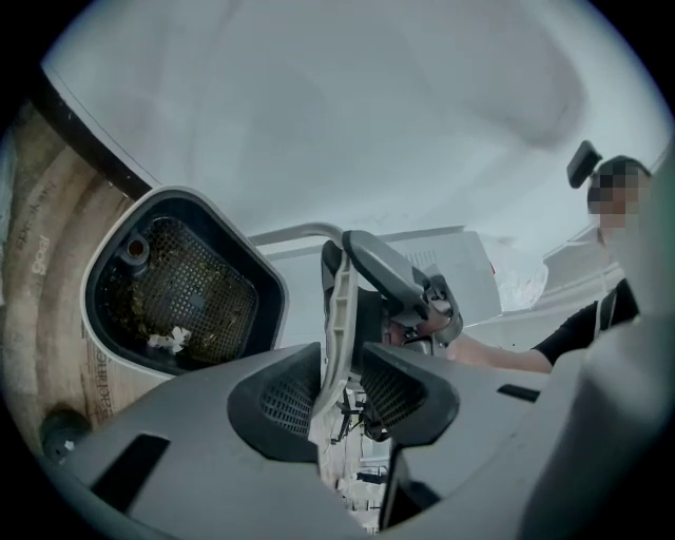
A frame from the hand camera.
**Question:** Report the depth value at point (334, 320).
**Answer:** ~9.8 centimetres

**Question:** Give me the range from the camera to point (405, 317).
**Answer:** ~15.3 centimetres

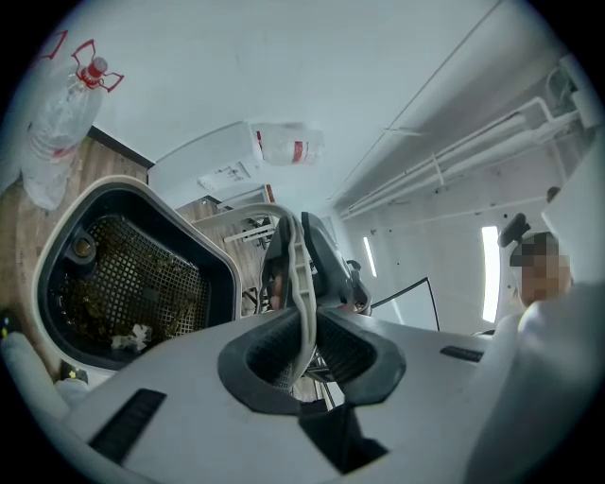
**Question:** Report the depth value at point (352, 354).
**Answer:** ~6.7 centimetres

**Question:** Give me the range from the camera to point (336, 180).
**Answer:** ~229.6 centimetres

